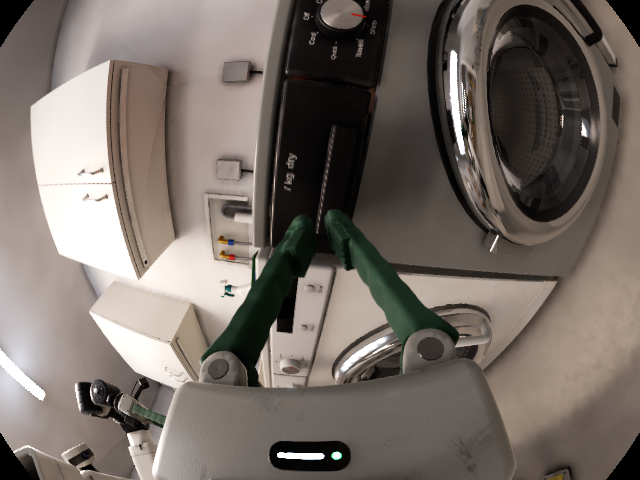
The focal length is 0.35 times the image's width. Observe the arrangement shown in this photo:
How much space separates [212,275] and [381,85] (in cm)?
114.1

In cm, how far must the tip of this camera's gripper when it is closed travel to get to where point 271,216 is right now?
11.7

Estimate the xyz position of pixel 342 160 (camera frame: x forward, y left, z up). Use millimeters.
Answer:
(213, -22, 79)

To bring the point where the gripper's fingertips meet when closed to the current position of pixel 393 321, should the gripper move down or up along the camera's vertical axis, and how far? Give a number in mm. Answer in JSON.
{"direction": "down", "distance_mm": 44}

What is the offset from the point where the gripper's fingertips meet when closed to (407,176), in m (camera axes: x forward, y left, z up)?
(0.074, -0.105, 0.069)

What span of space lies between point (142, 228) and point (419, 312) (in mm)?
957

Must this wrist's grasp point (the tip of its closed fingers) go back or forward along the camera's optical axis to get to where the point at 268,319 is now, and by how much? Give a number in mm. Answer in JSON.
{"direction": "back", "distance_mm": 66}

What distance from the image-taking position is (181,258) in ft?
3.366

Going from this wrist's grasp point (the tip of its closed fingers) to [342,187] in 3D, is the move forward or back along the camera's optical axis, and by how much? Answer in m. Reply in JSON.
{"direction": "forward", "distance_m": 0.051}

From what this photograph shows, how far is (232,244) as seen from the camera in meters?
0.928

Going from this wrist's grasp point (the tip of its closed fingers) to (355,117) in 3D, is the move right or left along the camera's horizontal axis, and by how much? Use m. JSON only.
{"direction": "right", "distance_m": 0.037}

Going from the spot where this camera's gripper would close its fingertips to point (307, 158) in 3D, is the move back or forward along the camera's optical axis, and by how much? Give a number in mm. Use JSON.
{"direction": "forward", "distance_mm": 60}

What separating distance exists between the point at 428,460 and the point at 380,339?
0.416 m

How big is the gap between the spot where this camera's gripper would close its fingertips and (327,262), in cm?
17.8

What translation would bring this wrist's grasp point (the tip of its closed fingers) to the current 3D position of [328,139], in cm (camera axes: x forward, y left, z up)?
(5.0, -0.8, 10.1)

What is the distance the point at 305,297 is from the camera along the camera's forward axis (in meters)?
0.368

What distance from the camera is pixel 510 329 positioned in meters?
0.491

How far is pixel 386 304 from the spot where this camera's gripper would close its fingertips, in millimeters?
93

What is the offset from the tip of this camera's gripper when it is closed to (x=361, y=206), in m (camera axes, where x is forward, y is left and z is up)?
(0.094, -0.050, 0.034)

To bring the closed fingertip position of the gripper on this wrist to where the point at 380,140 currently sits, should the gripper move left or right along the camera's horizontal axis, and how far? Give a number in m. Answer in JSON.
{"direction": "right", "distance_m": 0.067}
